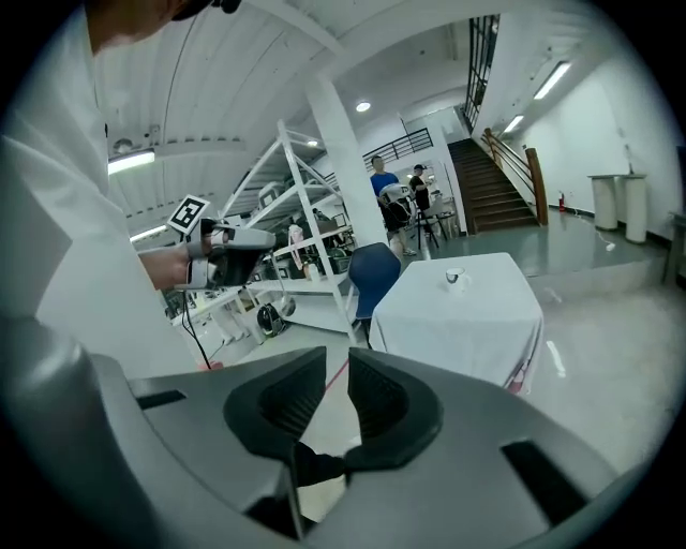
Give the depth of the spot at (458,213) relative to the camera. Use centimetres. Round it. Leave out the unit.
255

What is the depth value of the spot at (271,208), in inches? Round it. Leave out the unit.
55

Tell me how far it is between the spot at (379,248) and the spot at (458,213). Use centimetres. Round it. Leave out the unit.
232

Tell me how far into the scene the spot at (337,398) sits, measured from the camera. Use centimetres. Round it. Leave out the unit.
101

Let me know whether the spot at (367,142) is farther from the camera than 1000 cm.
no

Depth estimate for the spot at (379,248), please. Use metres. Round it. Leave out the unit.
1.40

